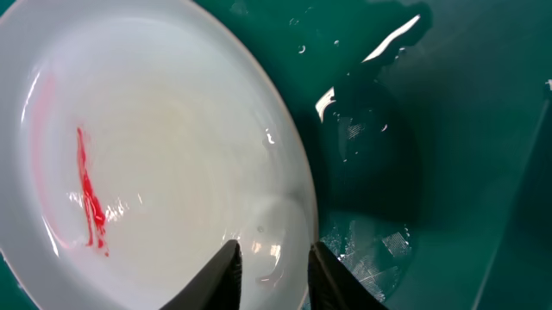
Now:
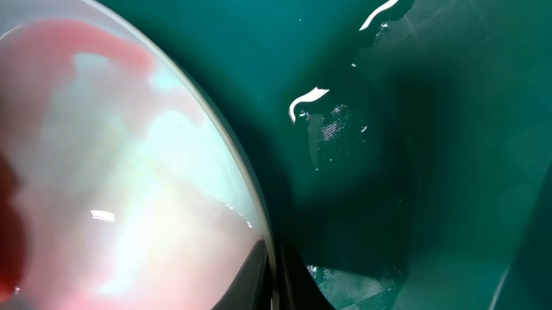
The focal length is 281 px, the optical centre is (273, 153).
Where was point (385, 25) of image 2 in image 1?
[402, 48]
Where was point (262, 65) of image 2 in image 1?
[304, 76]
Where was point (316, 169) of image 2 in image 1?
[345, 160]
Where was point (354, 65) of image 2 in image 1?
[375, 80]
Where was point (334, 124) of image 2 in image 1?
[359, 124]
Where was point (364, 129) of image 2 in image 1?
[384, 129]
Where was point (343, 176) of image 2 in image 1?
[364, 167]
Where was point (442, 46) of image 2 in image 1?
[446, 67]
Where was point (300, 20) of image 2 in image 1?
[337, 42]
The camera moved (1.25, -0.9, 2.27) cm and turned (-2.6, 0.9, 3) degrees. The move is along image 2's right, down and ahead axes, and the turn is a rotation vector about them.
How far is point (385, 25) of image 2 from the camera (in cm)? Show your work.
Match in image 1: (402, 48)
Lens distortion: small
Corrected for the turn = (402, 48) rotated by (2.6, -0.9, -3) degrees = (393, 27)
Shift in x = 393 - 385 = 8 px, too small to triangulate
Depth ≈ 7.8 cm
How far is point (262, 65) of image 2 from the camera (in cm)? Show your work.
Match in image 1: (304, 76)
Lens distortion: small
Corrected for the turn = (304, 76) rotated by (2.6, -0.9, -3) degrees = (295, 61)
Shift in x = 295 - 262 = 33 px
Pixels from centre = 295 - 273 = 22 px
Depth = (focal length · move right - pixels from centre · move ahead) / shift = (281 · 1.25 - 22 · 2.27) / 33 = (351.25 - 49.94) / 33 = 301.31 / 33 = 9.1 cm
